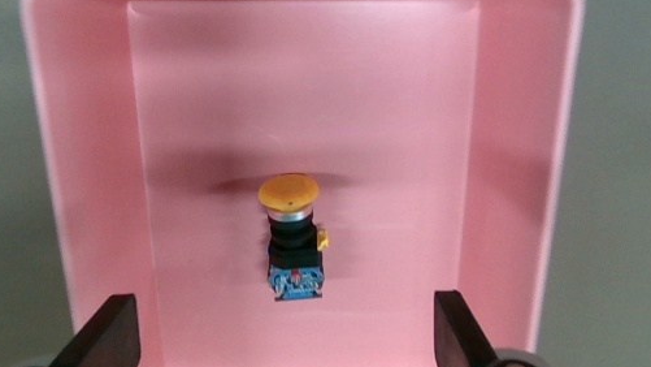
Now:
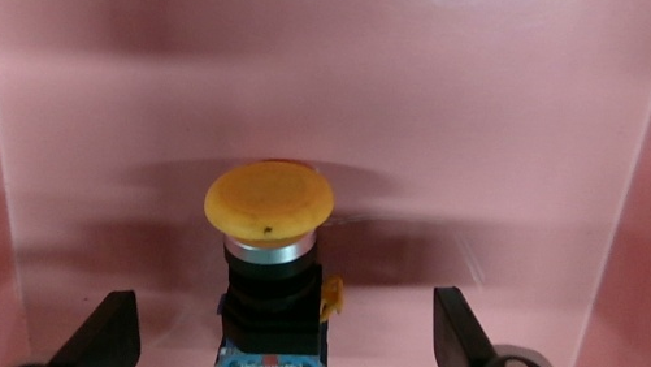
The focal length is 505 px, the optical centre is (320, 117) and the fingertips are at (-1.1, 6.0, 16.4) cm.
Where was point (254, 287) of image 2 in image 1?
[284, 235]
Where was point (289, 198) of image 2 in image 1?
[298, 189]
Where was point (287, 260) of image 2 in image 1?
[299, 219]
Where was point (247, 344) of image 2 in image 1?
[282, 264]
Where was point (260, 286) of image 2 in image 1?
[287, 234]
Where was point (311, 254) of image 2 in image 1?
[310, 216]
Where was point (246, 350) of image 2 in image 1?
[282, 268]
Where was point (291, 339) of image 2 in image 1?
[304, 258]
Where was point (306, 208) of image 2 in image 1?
[306, 193]
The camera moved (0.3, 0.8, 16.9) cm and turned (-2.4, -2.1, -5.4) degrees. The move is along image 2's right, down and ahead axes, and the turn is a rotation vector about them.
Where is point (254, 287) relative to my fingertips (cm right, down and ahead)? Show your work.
Same point in image 1: (284, 235)
Lens distortion: small
Without the rotation = (284, 235) rotated by (2.4, 2.1, 5.4) degrees = (293, 210)
Shift in y = 210 - 287 = -77 px
Pixels from centre = 210 - 117 = 93 px
Depth = (focal length * move down - pixels from centre * move ahead) / shift = (505 * 0.8 - 93 * 16.9) / (-77) = (404 - 1571.7) / (-77) = -1167.7 / (-77) = 15.2 cm
Right of the camera = (x - centre x) * depth / focal length = (254 - 320) * 15.2 / 505 = -2.0 cm
Down from the camera = (y - centre y) * depth / focal length = (287 - 117) * 15.2 / 505 = 5.1 cm
From the fingertips = (right, down, depth) - fingertips = (-2.0, 5.1, 15.2) - (-1.1, 6.0, 16.4) = (-0.9, -0.9, -1.2) cm
Between the fingers? yes
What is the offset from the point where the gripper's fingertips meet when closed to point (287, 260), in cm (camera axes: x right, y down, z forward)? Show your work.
Same point in image 1: (299, 219)
Lens distortion: small
Without the rotation = (299, 219) rotated by (2.4, 2.1, 5.4) degrees = (309, 196)
Shift in y = 196 - 260 = -64 px
Pixels from centre = 196 - 117 = 79 px
Depth = (focal length * move down - pixels from centre * move ahead) / shift = (505 * 0.8 - 79 * 16.9) / (-64) = (404 - 1335.1) / (-64) = -931.1 / (-64) = 14.5 cm
Right of the camera = (x - centre x) * depth / focal length = (287 - 320) * 14.5 / 505 = -0.9 cm
Down from the camera = (y - centre y) * depth / focal length = (260 - 117) * 14.5 / 505 = 4.1 cm
From the fingertips = (right, down, depth) - fingertips = (-0.9, 4.1, 14.5) - (-1.1, 6.0, 16.4) = (0.2, -1.9, -1.9) cm
Between the fingers? no
